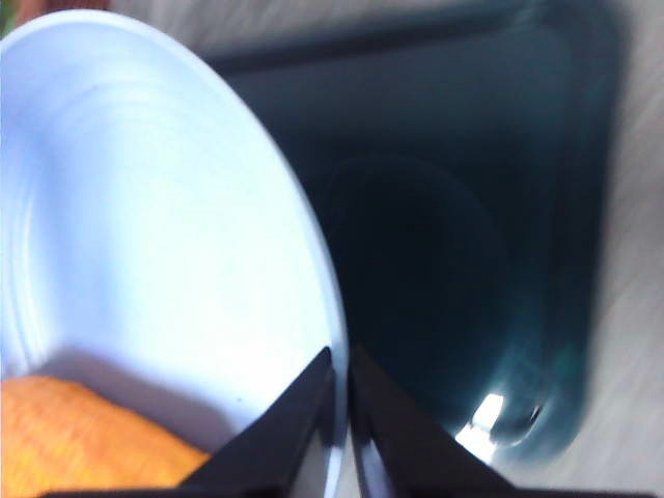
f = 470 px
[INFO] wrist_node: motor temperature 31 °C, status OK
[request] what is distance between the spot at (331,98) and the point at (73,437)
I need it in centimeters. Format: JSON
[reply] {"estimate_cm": 16.3}
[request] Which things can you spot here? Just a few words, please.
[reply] White dish, orange object, dark tray, black gripper jaws
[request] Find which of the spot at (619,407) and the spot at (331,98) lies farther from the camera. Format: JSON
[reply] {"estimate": "spot at (331,98)"}
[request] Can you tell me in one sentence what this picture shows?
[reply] A close-up shows a white dish with an orange object at its lower left, overlapping a dark tray on a greyish surface, with black gripper jaws at the bottom edge.
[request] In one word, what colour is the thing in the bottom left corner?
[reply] Orange
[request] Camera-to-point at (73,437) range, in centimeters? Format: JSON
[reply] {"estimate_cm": 14.9}
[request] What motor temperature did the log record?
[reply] The log recorded a motor temperature of 31 °C.
